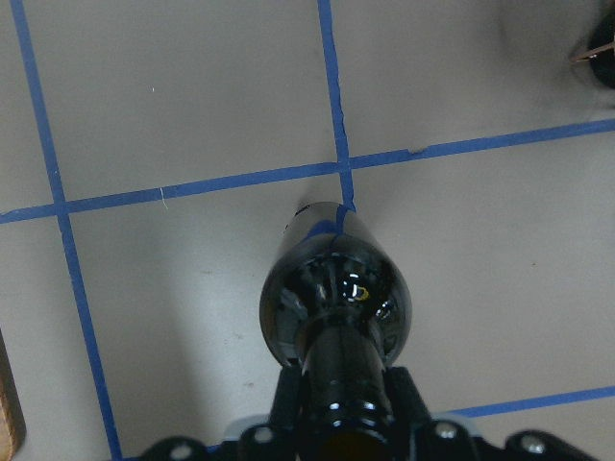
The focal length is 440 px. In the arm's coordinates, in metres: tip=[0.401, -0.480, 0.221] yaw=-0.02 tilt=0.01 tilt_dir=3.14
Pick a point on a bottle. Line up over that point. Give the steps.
Bottle: at (336, 307)
Going straight down, the gripper lands at: (325, 273)
Error right in the image ≈ -0.002 m
Error up in the image ≈ 0.026 m (measured in the arm's xy plane; from this camera angle, the point appears below the landing spot)
Image right, in the arm's axes = (cos(yaw), sin(yaw)) = (cos(-0.02), sin(-0.02)) = (1.000, -0.020)
Image up, in the arm's axes = (-sin(yaw), cos(yaw)) = (0.020, 1.000)
Move = error right × image right + error up × image up = -0.002 × (1.000, -0.020) + 0.026 × (0.020, 1.000) = (-0.001, 0.026) m
New position = tip + move = (0.401, -0.480) + (-0.001, 0.026) = (0.400, -0.454) m
Length of the move = √((-0.001)² + 0.026²) = 0.026 m
Already lined up (within 0.02 m)? 0.026 ≥ 0.02, so no
